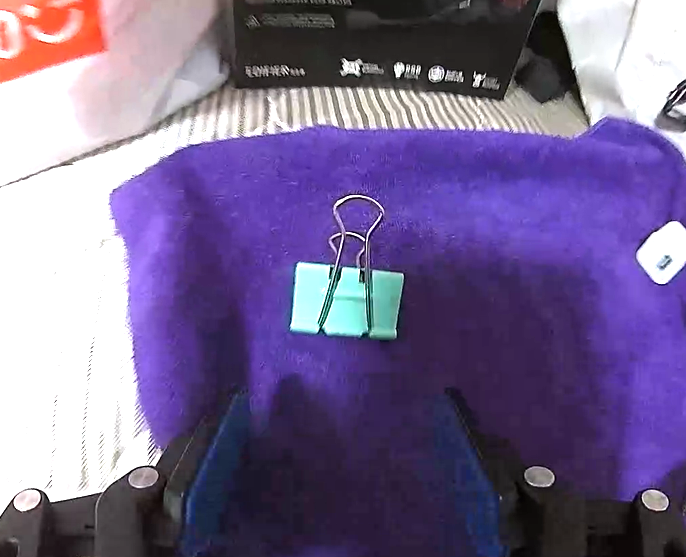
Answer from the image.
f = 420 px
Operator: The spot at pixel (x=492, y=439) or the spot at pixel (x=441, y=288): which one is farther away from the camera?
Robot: the spot at pixel (x=441, y=288)
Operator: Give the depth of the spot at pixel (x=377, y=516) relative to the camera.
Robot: around 126 mm
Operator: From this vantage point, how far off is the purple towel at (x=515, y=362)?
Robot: around 164 mm
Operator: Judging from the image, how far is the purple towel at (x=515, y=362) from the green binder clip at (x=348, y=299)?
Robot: around 77 mm
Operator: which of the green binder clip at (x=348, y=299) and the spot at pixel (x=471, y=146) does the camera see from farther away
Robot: the spot at pixel (x=471, y=146)
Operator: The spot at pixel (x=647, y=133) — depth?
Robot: around 227 mm
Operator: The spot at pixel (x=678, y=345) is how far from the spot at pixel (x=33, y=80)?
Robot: around 367 mm
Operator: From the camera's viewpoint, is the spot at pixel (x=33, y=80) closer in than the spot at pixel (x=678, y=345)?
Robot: yes
